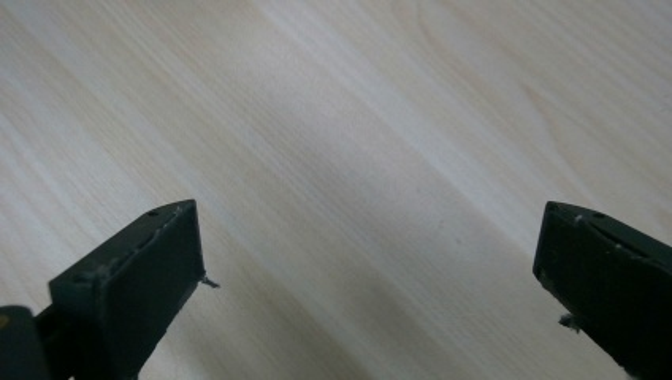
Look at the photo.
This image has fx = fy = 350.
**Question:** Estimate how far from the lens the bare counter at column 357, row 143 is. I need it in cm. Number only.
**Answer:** 15.1

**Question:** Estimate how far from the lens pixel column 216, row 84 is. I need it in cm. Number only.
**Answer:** 14.9

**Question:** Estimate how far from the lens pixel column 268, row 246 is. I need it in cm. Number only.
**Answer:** 13.3

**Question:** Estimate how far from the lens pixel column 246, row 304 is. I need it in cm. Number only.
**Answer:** 12.6

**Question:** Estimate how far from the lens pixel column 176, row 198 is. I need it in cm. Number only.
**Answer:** 13.3

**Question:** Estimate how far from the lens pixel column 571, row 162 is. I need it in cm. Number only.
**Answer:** 16.4

